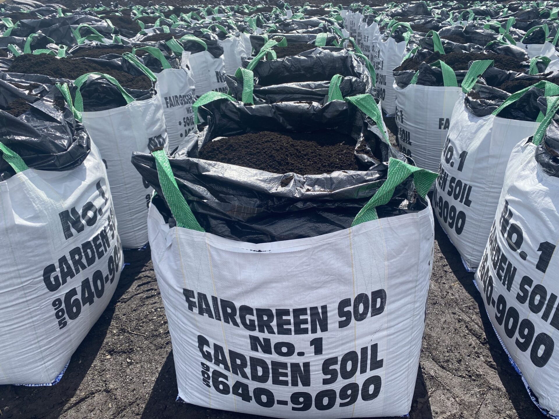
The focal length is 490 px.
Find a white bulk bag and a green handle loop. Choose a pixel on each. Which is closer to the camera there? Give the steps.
White bulk bag: at (119, 150), depth ≈ 245.7 cm
Green handle loop: at (391, 186), depth ≈ 137.5 cm
Depths: 137.5 < 245.7
Closer to the camera: green handle loop
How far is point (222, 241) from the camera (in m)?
1.467
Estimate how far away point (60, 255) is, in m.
1.815
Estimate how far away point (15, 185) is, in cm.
168.0
